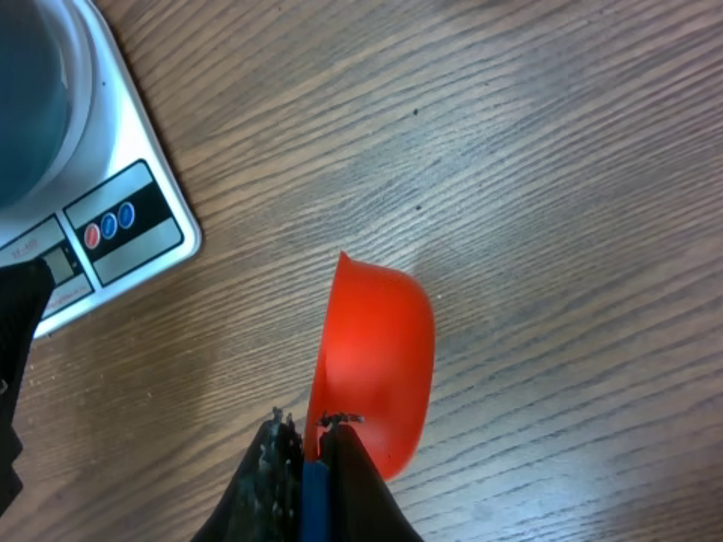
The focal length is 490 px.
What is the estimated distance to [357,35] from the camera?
0.887 ft

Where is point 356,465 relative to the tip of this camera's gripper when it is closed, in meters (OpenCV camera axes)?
(0.007, -0.005, -0.021)

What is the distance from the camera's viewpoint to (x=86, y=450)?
0.322 m

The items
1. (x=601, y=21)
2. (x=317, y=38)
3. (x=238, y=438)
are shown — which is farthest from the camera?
(x=238, y=438)

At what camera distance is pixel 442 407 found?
27.2 centimetres

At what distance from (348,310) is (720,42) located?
232 mm

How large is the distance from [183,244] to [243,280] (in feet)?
0.136

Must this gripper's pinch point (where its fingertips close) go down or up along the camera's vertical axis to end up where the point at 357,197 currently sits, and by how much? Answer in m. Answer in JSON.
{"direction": "up", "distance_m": 0.075}

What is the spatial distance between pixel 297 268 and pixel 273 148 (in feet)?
0.237

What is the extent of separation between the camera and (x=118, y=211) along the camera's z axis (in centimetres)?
28.5

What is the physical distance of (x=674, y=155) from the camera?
243 millimetres

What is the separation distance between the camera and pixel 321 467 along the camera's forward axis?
0.244 ft

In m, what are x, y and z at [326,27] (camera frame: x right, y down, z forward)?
(-0.020, -0.137, 0.274)

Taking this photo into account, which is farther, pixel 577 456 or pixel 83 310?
pixel 83 310

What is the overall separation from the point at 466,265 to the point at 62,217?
24.6 centimetres

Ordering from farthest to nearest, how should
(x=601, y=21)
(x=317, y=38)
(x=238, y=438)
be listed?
(x=238, y=438)
(x=317, y=38)
(x=601, y=21)

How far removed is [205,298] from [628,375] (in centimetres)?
23.6

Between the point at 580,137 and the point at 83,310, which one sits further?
the point at 83,310

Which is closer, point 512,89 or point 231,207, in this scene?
point 512,89

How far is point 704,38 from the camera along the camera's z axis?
238 millimetres

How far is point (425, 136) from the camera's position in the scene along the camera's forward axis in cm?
26.6

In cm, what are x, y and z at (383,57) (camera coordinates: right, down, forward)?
(1.2, -11.7, 26.8)

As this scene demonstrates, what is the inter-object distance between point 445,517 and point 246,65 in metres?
0.283

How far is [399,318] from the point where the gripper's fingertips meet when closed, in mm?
47

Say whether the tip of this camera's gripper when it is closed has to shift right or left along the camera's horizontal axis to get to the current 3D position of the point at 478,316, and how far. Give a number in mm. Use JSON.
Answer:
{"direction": "right", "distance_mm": 69}

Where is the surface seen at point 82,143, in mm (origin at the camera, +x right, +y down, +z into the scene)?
(-170, -78, 283)

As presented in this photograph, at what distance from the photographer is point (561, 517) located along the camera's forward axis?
262 millimetres
